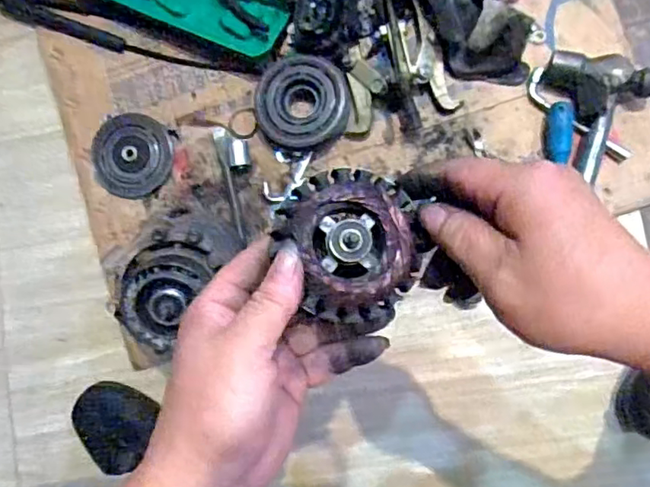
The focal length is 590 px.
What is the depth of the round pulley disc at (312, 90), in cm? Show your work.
Endpoints: (298, 53), (298, 151)
Real span: about 12.0 cm
Span in the image = 151 - 53 = 98 px
Distance = focal length * real span / span in the image = 590 * 12.0 / 98 = 72.2 cm
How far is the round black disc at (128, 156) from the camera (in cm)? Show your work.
Endpoints: (133, 112), (133, 199)
Real span: about 11.2 cm
Span in the image = 199 - 112 = 87 px
Distance = focal length * real span / span in the image = 590 * 11.2 / 87 = 76.0 cm
